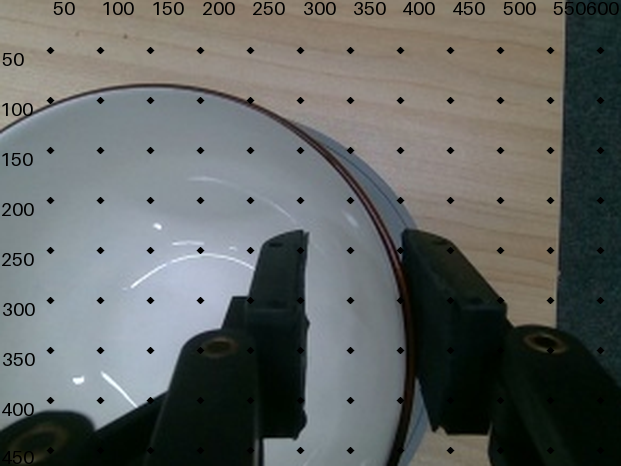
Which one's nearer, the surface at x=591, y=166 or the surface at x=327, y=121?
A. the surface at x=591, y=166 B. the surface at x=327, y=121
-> B
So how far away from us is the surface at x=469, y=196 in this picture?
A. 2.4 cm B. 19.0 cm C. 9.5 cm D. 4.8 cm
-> B
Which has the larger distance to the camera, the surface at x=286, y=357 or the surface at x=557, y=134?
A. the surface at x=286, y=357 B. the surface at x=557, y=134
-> B
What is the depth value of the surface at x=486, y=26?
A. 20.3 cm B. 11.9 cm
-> A
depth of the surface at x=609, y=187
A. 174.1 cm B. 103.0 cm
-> B
